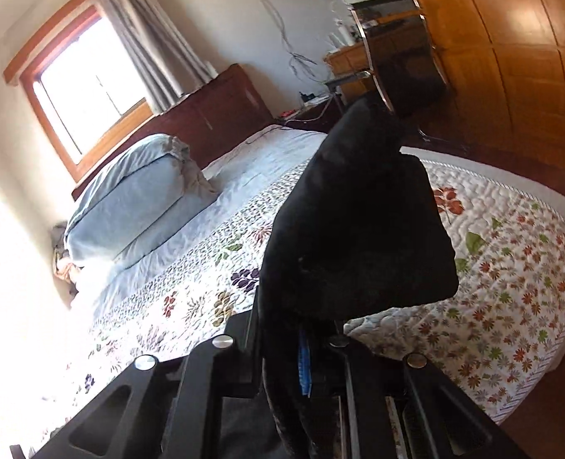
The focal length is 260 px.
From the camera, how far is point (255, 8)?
1.691 meters

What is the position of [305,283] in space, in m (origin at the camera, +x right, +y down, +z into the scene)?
(0.009, 0.021, 0.098)

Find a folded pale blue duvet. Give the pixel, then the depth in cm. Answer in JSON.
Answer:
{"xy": [134, 202], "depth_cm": 97.9}

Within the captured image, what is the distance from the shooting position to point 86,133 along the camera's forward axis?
173.2cm

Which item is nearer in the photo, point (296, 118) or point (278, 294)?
point (278, 294)

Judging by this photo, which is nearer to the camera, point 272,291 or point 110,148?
point 272,291

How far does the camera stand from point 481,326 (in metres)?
0.188

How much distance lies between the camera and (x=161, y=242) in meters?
1.084

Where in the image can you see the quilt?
(508, 276)

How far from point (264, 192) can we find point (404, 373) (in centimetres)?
79.7

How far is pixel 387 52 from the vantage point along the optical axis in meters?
0.889

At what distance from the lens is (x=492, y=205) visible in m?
0.283

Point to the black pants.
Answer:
[354, 227]

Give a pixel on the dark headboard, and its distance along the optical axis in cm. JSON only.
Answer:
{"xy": [213, 119], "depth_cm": 185.9}

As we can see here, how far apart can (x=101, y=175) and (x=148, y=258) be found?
1.651 ft

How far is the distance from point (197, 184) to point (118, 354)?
31.34 inches

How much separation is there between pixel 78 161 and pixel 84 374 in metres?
2.084

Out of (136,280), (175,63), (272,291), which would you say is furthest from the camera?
(175,63)

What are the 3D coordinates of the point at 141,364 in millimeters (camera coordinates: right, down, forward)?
(-45, 44, 65)

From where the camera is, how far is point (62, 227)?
1.801 m

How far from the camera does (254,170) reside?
1.105 metres
